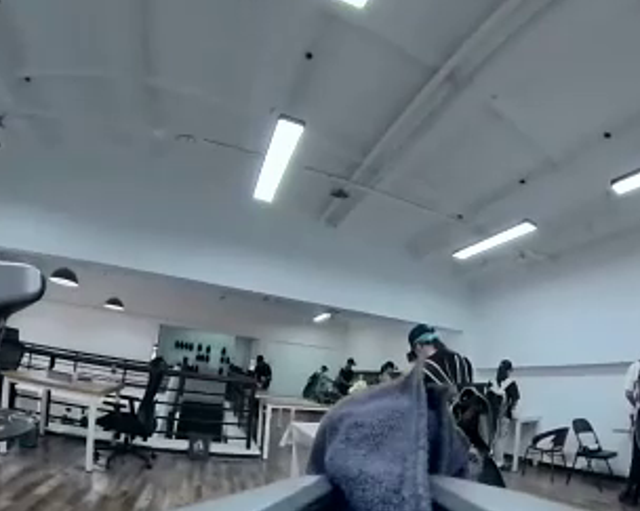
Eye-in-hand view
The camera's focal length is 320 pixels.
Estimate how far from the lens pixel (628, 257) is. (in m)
2.767 metres
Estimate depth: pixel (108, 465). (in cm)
241.2 centimetres
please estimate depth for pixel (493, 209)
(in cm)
364.8 centimetres
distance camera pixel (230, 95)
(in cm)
308.2 centimetres
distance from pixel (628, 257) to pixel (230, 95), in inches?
188.2 inches
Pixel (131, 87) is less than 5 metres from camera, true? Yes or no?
yes
